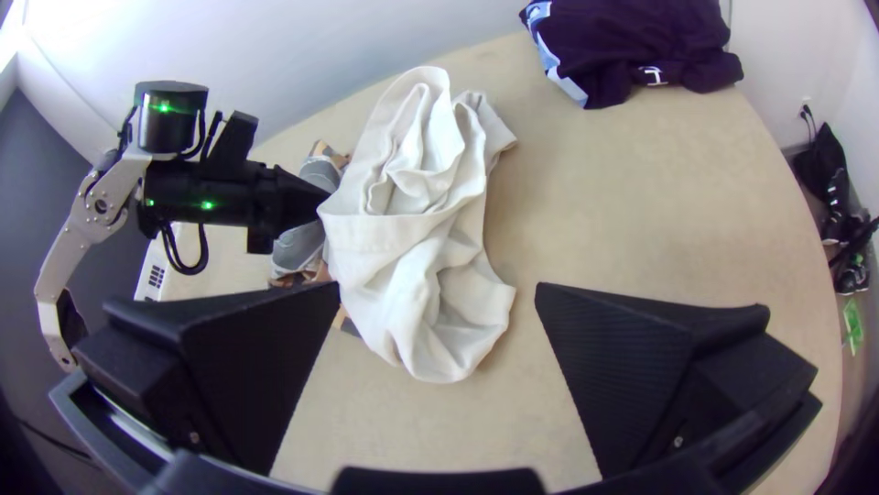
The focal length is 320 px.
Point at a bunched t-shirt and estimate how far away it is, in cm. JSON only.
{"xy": [412, 228], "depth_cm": 22.5}
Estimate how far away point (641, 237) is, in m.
0.22
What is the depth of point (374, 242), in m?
0.23
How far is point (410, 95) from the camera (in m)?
0.25
